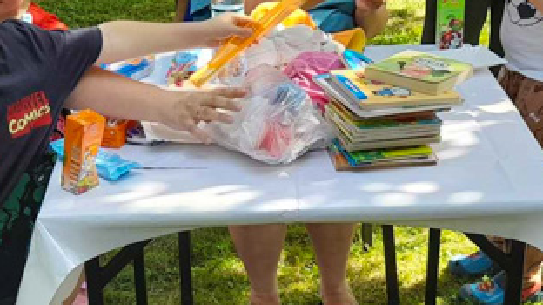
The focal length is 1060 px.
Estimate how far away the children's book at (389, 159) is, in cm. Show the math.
Opposite edges: (330, 157), (437, 157)
Actual size ≈ 24.0 cm
Apparent size = 437 - 330 = 107 px
Depth = focal length · actual size / apparent size = 1060 · 24.0 / 107 = 237.8 cm
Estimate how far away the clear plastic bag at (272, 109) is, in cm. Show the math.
Opposite edges: (242, 81), (320, 148)
Actual size ≈ 23.5 cm
Apparent size = √((320 - 242)² + (148 - 81)²) = 103 px
Depth = focal length · actual size / apparent size = 1060 · 23.5 / 103 = 241.8 cm
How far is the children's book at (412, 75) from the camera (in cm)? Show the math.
Opposite edges: (369, 65), (464, 81)
Actual size ≈ 23.0 cm
Apparent size = √((464 - 369)² + (81 - 65)²) = 96 px
Depth = focal length · actual size / apparent size = 1060 · 23.0 / 96 = 254.0 cm
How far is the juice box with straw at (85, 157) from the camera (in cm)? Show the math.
Opposite edges: (86, 110), (76, 194)
Actual size ≈ 18.2 cm
Apparent size = √((86 - 76)² + (194 - 110)²) = 85 px
Depth = focal length · actual size / apparent size = 1060 · 18.2 / 85 = 227.0 cm
